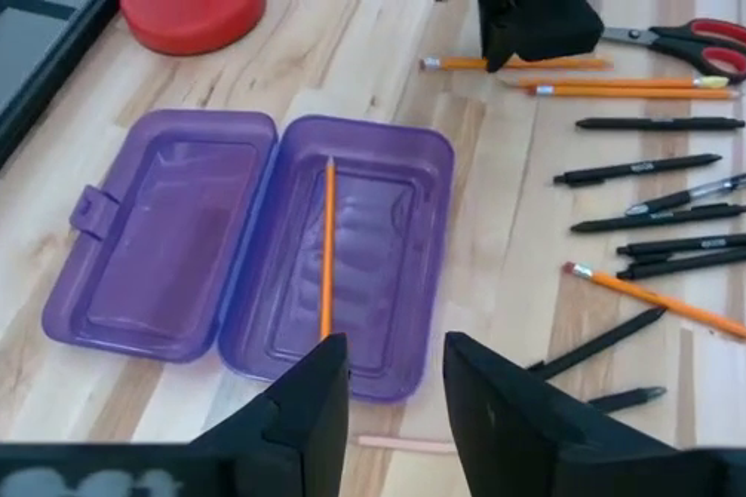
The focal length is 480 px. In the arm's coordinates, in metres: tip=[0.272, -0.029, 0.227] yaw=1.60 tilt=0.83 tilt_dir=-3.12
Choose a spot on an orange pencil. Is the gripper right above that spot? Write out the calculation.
Orange pencil: pixel (677, 306)
Spot straight below the gripper: (370, 463)
Gap right in the picture: about 0.228 m
Gap up in the picture: about 0.106 m
Picture right, in the arm's axes = (cos(yaw), sin(yaw)) = (cos(1.60), sin(1.60)) = (-0.029, 1.000)
Picture up, in the arm's axes = (-sin(yaw), cos(yaw)) = (-1.000, -0.029)
Move = gap right * picture right + gap up * picture up = 0.228 * (-0.029, 1.000) + 0.106 * (-1.000, -0.029) = (-0.113, 0.225) m
Goal = tip + move = (0.272, -0.029) + (-0.113, 0.225) = (0.159, 0.196) m
Distance to move = sqrt((-0.113)^2 + 0.225^2) = 0.252 m
Lined up (within 0.02 m)? 0.252 >= 0.02, so no
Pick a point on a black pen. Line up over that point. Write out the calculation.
Black pen: pixel (588, 177)
Spot straight below the gripper: (370, 463)
Gap right in the picture: about 0.184 m
Gap up in the picture: about 0.221 m
Picture right, in the arm's axes = (cos(yaw), sin(yaw)) = (cos(1.60), sin(1.60)) = (-0.029, 1.000)
Picture up, in the arm's axes = (-sin(yaw), cos(yaw)) = (-1.000, -0.029)
Move = gap right * picture right + gap up * picture up = 0.184 * (-0.029, 1.000) + 0.221 * (-1.000, -0.029) = (-0.226, 0.178) m
Goal = tip + move = (0.272, -0.029) + (-0.226, 0.178) = (0.046, 0.149) m
Distance to move = sqrt((-0.226)^2 + 0.178^2) = 0.288 m
Lined up before moving (within 0.02 m)? 0.288 >= 0.02, so no
